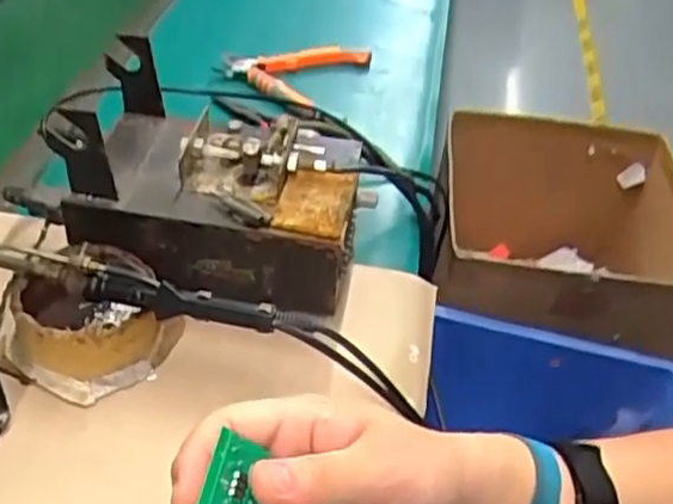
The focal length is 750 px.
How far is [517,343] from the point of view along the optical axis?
3.644 feet

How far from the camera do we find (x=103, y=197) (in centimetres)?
46.2

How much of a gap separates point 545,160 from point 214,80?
2.536 ft

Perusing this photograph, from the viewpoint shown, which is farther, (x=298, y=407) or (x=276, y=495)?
(x=298, y=407)

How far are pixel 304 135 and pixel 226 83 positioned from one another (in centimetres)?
20.4

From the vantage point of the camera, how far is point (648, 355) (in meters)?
1.095

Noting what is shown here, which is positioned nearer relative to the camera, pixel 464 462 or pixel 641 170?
pixel 464 462

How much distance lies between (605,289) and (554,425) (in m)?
0.217

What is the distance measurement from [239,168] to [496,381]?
726 mm

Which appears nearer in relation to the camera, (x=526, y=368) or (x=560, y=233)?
(x=526, y=368)

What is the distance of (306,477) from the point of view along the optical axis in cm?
31.0

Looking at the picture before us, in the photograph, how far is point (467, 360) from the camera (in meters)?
1.107

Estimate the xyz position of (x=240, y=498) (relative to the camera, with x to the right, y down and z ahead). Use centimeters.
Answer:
(-3.9, 10.2, 30.7)

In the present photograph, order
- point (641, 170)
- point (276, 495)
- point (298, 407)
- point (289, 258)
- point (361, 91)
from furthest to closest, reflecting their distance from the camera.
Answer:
1. point (641, 170)
2. point (361, 91)
3. point (289, 258)
4. point (298, 407)
5. point (276, 495)

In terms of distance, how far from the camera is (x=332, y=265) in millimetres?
462

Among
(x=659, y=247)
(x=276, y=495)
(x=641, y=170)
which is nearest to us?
(x=276, y=495)

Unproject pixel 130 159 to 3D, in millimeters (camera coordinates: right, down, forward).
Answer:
(-142, -64, 517)

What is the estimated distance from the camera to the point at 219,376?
450 millimetres

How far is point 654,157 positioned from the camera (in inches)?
53.34

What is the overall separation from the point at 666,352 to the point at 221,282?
89.4 centimetres

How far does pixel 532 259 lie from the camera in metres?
1.507

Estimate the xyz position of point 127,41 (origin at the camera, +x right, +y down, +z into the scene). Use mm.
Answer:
(-141, -142, 503)

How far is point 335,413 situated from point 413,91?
48.4 centimetres
